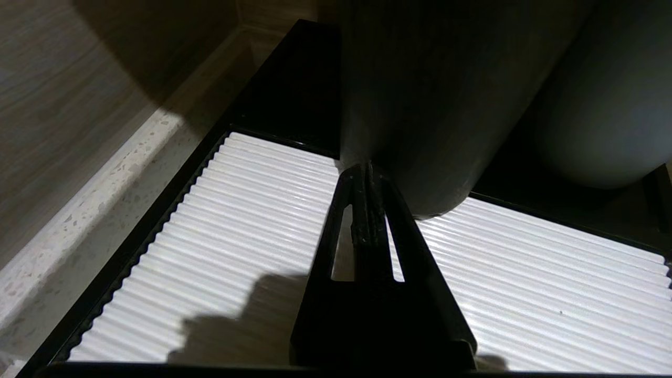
The z-distance from the camera to the surface at [37, 327] is 0.15 metres.
By my estimate, the dark cup at [420, 104] is 0.09 metres from the camera.
The scene depth at the white ribbed top panel at [237, 210] is 0.15 metres.
The white ribbed top panel at [237, 210] and the dark cup at [420, 104] are 0.09 metres apart.
Between the surface at [196, 29] and the surface at [296, 218], the object deeper in the scene is the surface at [196, 29].
Between the surface at [295, 172] and the surface at [135, 75], the one that comes first in depth is the surface at [295, 172].
